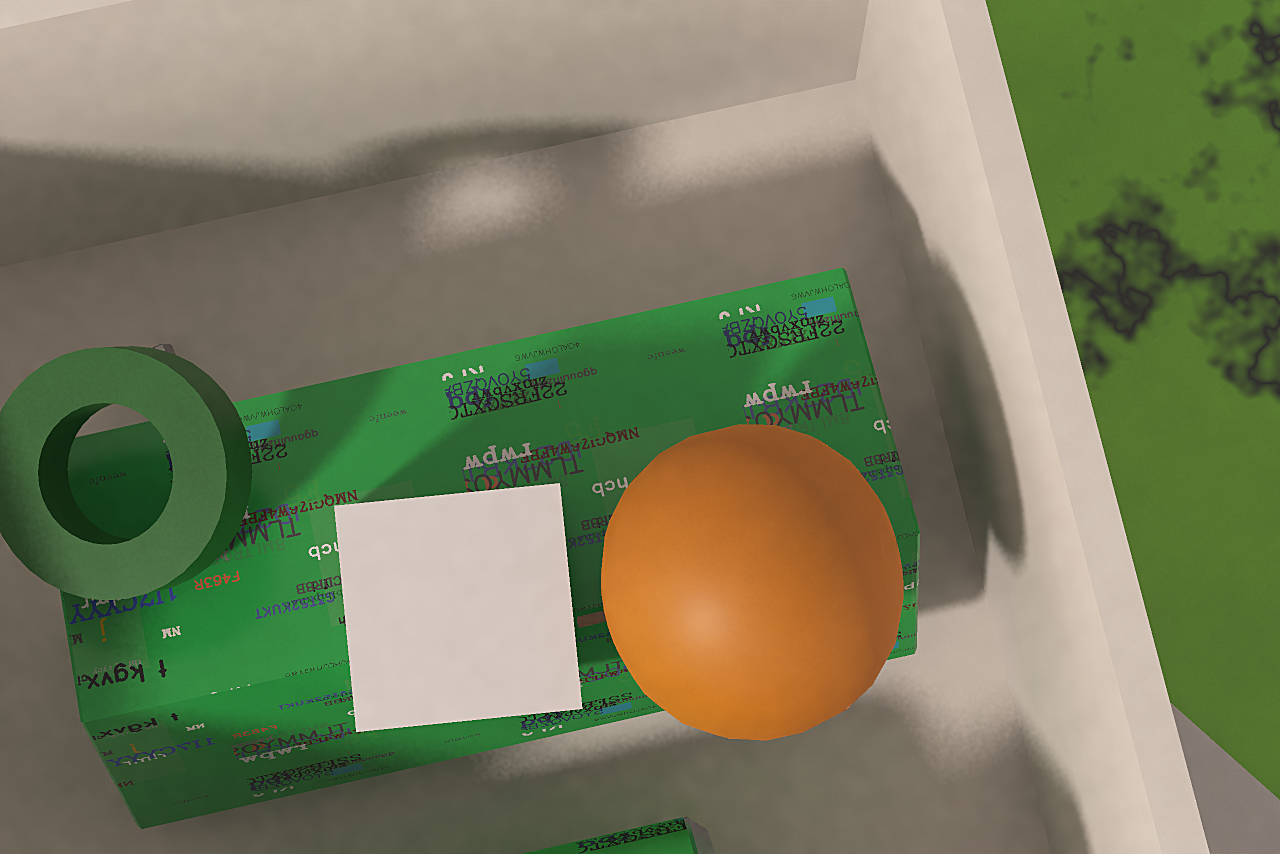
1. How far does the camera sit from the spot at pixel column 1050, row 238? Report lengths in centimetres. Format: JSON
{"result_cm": 92}
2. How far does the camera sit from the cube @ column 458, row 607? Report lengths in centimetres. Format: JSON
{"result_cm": 77}
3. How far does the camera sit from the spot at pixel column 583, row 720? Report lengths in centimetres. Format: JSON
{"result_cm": 86}
